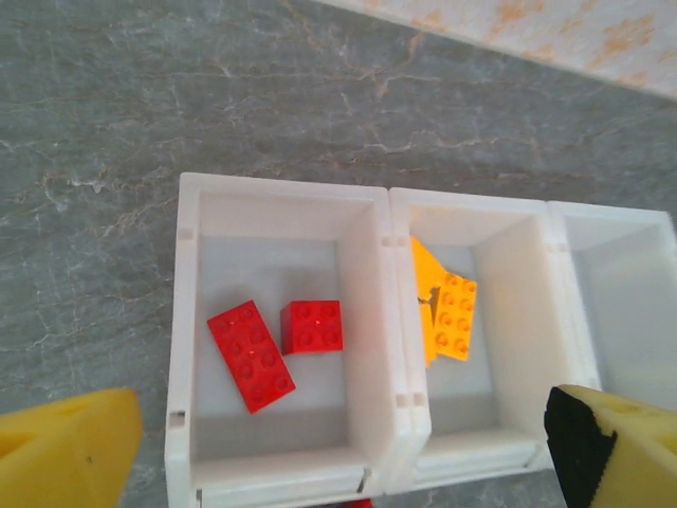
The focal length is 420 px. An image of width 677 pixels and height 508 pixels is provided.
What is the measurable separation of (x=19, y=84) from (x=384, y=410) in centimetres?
32.4

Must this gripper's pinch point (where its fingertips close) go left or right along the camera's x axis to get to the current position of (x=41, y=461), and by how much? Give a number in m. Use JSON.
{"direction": "left", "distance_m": 0.050}

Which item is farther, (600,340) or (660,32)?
(660,32)

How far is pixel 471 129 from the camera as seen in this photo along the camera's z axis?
0.40 m

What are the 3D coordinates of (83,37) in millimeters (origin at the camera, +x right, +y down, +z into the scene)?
(-188, -163, 309)

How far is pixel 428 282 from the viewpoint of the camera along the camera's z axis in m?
0.29

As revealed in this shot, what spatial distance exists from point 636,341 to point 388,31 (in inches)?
13.93

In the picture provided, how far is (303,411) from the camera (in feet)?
0.91

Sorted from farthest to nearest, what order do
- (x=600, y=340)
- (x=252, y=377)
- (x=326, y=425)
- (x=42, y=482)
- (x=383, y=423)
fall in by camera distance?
(x=600, y=340)
(x=326, y=425)
(x=252, y=377)
(x=383, y=423)
(x=42, y=482)

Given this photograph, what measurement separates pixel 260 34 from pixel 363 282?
243 mm

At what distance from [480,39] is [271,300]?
1.217 feet

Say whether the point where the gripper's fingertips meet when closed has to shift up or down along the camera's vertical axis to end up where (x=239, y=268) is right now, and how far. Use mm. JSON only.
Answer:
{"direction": "up", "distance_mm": 26}

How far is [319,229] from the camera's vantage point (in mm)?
289

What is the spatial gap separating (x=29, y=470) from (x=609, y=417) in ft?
0.32

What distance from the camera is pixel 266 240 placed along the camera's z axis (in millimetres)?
300

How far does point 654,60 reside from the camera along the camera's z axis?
1.600 ft

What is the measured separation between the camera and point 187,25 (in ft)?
1.11

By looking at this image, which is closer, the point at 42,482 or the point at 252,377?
the point at 42,482

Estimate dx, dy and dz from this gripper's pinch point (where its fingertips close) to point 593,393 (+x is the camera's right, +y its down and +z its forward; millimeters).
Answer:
(52, -7, -10)

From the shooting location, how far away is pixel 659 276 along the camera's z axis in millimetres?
319

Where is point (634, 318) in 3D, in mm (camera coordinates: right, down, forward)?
(247, 52, 338)

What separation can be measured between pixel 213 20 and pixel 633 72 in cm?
49.2

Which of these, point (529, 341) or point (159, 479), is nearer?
point (159, 479)

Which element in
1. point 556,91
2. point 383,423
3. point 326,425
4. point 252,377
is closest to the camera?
point 383,423

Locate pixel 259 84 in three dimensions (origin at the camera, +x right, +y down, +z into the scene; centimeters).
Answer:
(-6.1, -14.1, 34.3)

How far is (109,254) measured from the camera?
27.2 centimetres

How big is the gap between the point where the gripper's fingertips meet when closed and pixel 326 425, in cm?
20.2
